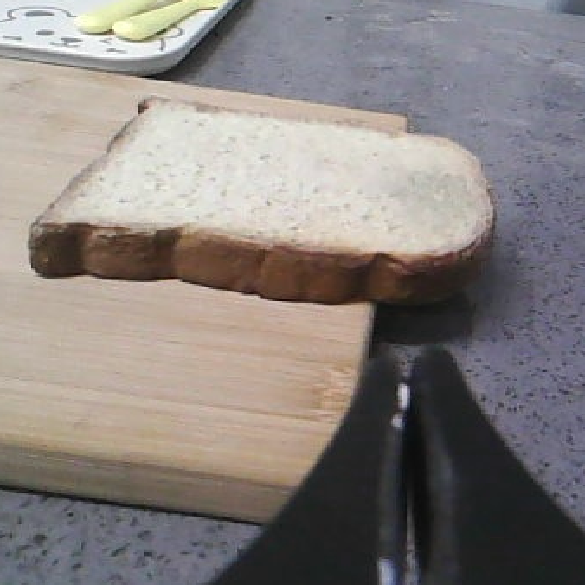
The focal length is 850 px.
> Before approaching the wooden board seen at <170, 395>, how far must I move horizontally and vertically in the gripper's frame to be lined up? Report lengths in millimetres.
The gripper should go 61 millimetres left and 53 millimetres down.
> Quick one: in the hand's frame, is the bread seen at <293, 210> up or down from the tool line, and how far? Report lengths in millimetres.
In the gripper's frame, the vertical correction needed to align with the bread seen at <293, 210> is 33 millimetres down.
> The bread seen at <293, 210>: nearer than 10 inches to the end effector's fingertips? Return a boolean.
true
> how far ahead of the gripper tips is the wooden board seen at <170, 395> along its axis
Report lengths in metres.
0.083 metres along the approach axis.
